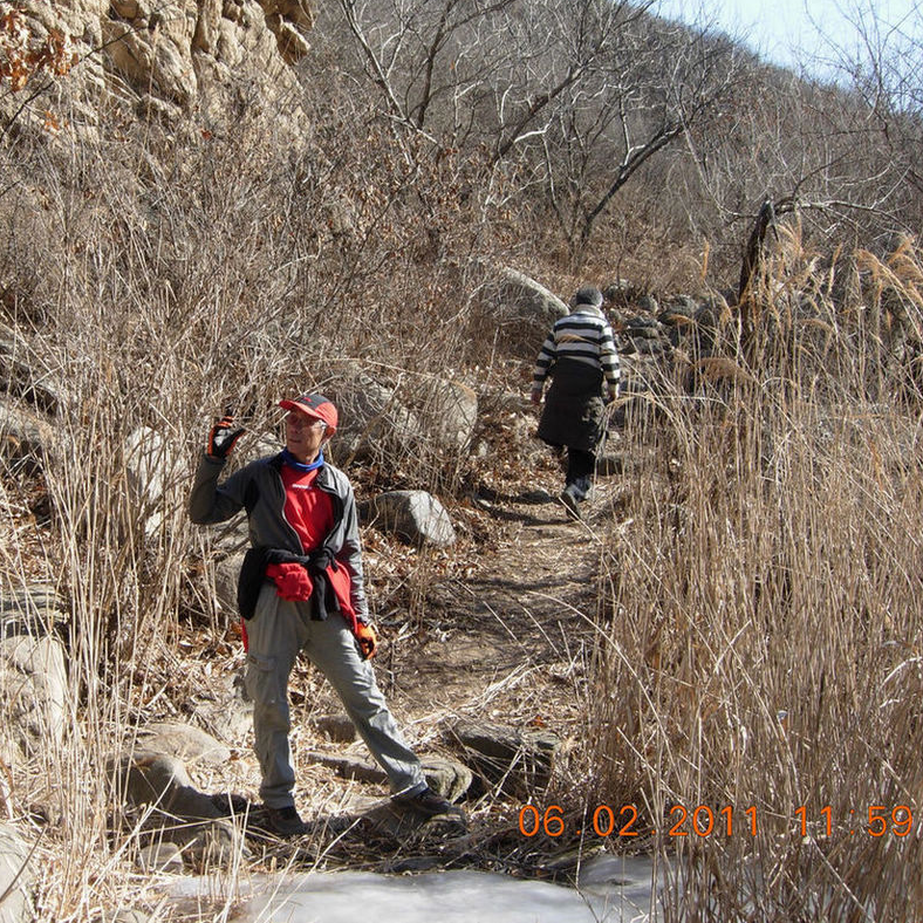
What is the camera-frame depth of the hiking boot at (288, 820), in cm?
515.0
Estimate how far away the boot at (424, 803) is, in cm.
520.0
